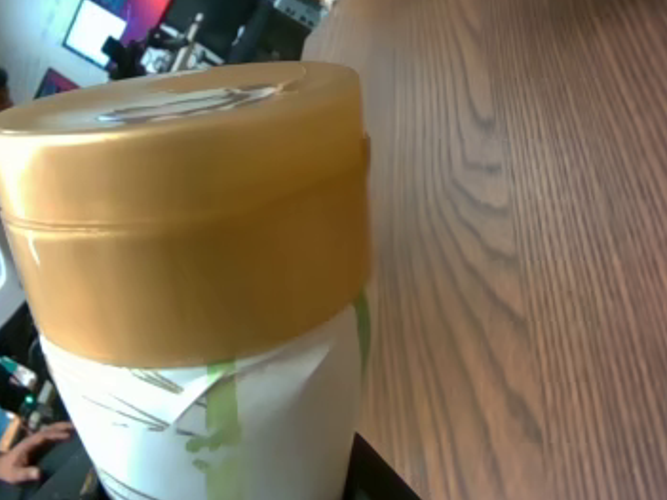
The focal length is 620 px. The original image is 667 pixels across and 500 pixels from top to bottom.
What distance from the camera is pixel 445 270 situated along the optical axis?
314 mm

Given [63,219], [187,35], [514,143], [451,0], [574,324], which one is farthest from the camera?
[187,35]

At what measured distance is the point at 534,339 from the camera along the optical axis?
0.25 meters

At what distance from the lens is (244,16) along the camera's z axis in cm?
352.4

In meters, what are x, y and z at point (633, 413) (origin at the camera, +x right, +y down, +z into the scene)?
(0.089, 0.049, 0.202)

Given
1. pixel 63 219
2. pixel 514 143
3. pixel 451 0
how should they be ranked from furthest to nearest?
pixel 451 0
pixel 514 143
pixel 63 219

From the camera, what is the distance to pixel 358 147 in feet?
0.23

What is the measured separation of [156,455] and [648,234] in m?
0.21

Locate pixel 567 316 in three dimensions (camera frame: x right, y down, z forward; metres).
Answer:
(0.083, 0.024, 0.240)

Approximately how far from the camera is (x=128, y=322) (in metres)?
0.06

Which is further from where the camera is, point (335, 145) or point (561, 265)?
point (561, 265)

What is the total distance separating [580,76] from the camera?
305 millimetres

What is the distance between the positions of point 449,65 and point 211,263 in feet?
1.30

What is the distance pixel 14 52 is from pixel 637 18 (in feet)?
13.86

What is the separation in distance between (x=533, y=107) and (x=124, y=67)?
257.5 centimetres

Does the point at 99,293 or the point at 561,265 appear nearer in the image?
the point at 99,293

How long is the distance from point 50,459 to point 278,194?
1.30m

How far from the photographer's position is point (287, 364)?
68 mm

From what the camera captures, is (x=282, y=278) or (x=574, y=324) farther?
(x=574, y=324)

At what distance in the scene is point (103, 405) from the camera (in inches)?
2.65

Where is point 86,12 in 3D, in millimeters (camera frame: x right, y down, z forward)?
(-1143, -1106, 2687)

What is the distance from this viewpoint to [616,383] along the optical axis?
0.21m
